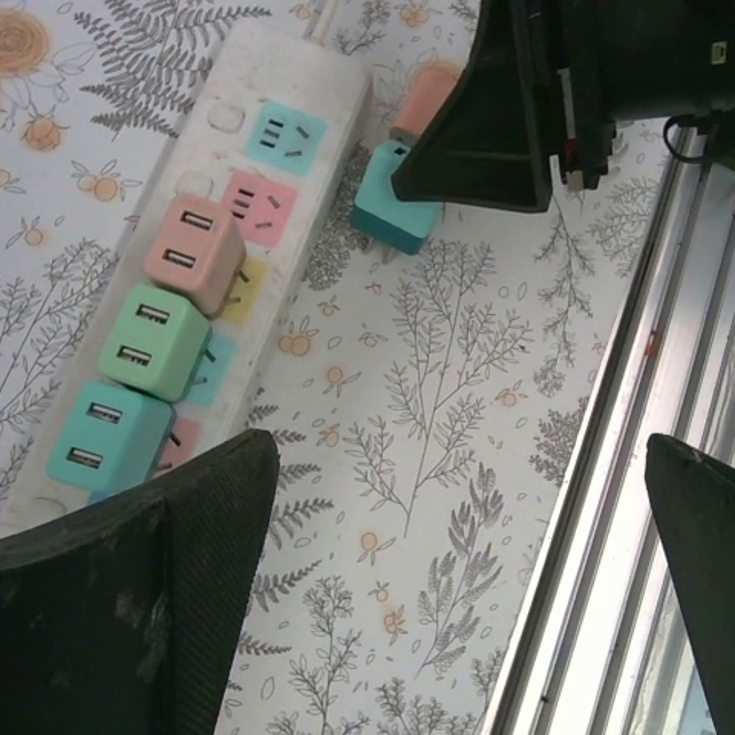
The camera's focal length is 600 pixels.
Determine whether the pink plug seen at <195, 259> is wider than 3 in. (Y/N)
N
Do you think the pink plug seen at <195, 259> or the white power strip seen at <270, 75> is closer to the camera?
the pink plug
